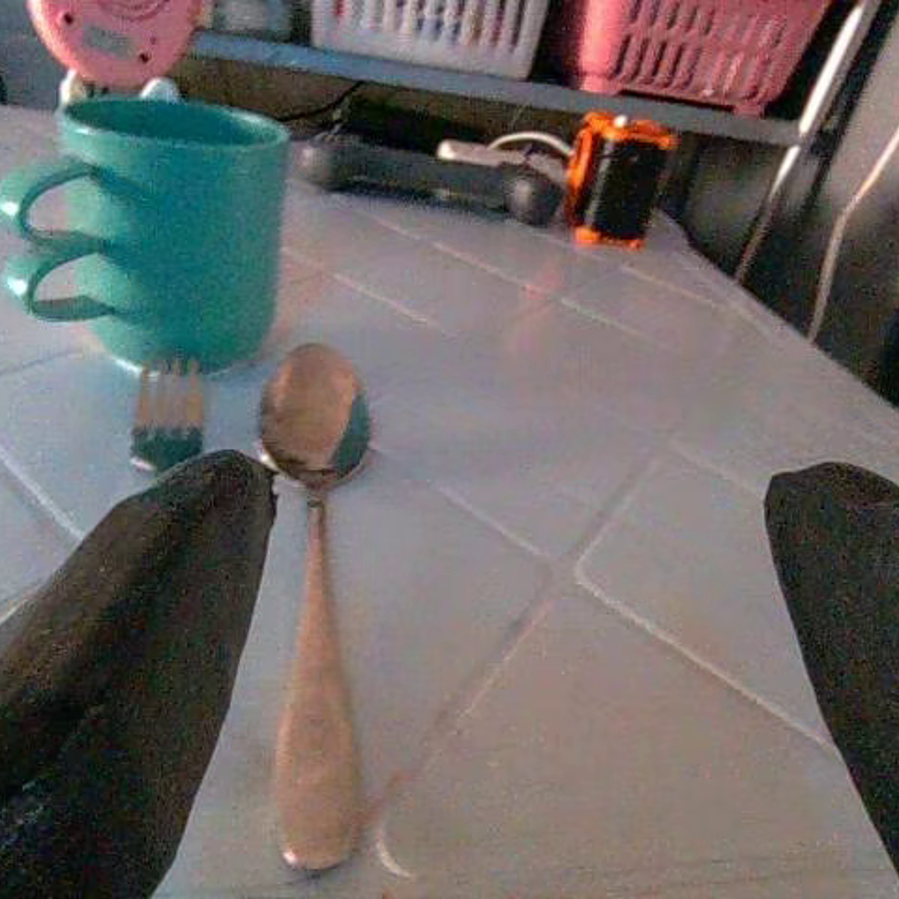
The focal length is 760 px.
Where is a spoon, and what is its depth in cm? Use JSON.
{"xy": [315, 422], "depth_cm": 26.2}
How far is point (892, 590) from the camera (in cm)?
7.4
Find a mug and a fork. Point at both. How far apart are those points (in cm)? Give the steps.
Mug: pixel (173, 186), depth ≈ 25.3 cm
Fork: pixel (169, 416), depth ≈ 27.0 cm
Difference across the image ≈ 7.7 cm
Depth difference = 27.0 − 25.3 = 1.7 cm
Straight-line distance = √(difference across the image² + depth difference²) = √(7.7² + 1.7²) = 7.9 cm
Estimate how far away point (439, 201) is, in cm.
61.0
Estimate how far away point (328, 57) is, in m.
0.699
